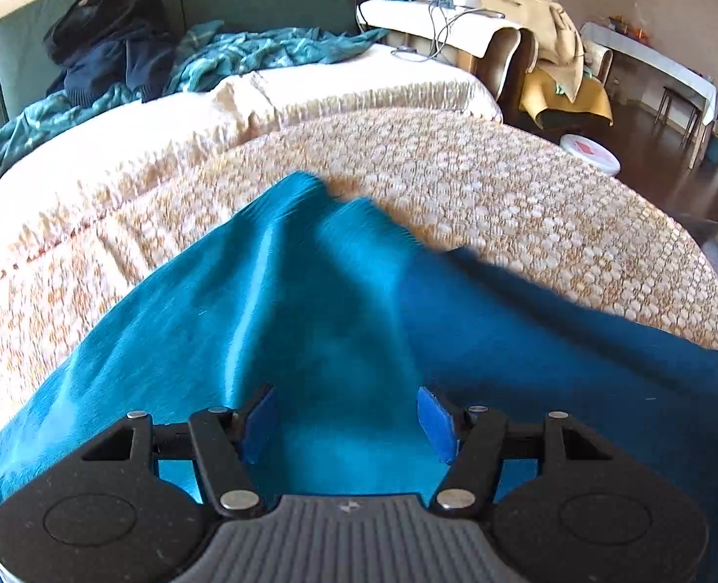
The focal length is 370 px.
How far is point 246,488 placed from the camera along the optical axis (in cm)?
6.2

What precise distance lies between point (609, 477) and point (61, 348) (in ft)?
0.939

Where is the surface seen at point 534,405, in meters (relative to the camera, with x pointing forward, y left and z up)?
(0.161, -0.087, -0.056)

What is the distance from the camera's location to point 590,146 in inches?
46.53

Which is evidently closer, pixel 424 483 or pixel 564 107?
pixel 424 483

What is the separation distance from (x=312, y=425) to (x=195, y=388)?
0.200 feet

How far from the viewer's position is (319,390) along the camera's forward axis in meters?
0.173

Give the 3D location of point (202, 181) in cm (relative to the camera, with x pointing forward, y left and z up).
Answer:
(32.0, 14.9, 10.7)

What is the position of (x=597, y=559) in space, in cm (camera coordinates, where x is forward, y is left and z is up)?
(3.6, -3.8, -4.1)

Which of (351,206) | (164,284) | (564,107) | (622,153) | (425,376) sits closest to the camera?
(425,376)

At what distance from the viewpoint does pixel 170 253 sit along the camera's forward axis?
0.822 ft

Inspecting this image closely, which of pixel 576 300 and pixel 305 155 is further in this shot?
pixel 305 155

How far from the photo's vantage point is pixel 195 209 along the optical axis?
0.946ft

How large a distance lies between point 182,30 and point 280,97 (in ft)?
1.824

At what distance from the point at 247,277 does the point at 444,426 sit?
0.523ft

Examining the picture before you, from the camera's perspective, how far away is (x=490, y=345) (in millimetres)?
187

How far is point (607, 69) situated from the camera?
119.2cm

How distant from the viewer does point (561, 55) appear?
0.979 metres

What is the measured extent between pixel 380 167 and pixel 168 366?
25.6 cm

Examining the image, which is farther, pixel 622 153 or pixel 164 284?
pixel 622 153

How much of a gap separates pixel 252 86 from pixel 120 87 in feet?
1.232

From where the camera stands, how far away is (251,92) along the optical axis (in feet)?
2.131

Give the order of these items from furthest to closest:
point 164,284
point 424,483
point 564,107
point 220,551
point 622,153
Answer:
point 622,153 → point 564,107 → point 164,284 → point 424,483 → point 220,551
